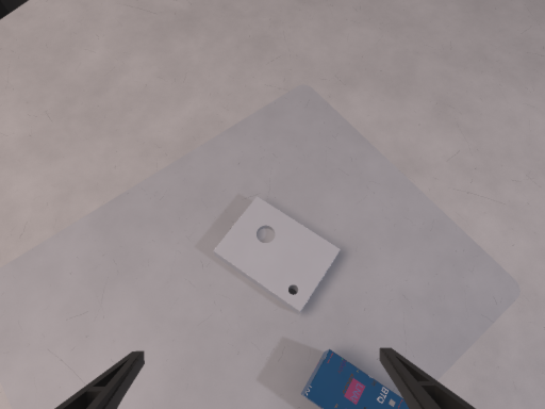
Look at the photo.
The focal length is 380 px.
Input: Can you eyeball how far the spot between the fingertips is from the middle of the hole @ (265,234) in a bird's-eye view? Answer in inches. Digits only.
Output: 4.5
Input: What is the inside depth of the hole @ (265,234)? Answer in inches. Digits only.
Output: 0.3
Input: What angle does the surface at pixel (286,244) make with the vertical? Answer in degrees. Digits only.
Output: 90
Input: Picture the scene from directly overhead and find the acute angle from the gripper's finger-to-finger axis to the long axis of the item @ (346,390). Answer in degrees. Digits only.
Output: 34
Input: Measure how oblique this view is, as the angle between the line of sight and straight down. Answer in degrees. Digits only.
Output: 25
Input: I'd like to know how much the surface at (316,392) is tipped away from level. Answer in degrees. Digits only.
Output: 0
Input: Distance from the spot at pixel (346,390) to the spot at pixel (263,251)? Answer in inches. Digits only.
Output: 5.2
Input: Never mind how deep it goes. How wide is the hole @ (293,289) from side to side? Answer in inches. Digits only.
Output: 0.3
